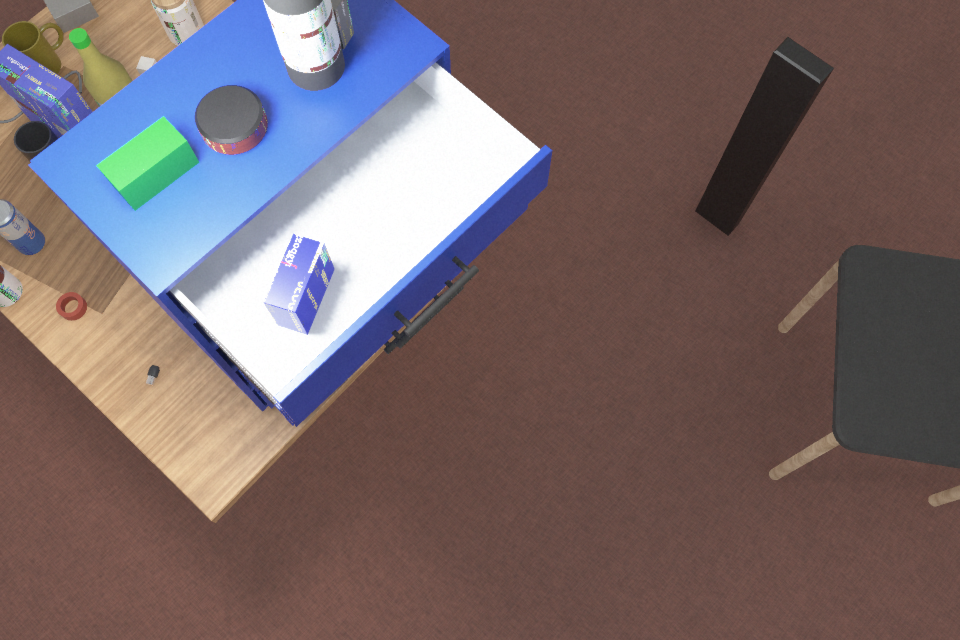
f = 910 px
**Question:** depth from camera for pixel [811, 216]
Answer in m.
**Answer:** 2.44

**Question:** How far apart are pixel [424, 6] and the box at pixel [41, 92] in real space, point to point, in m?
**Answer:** 1.34

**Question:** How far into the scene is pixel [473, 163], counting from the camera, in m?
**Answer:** 1.27

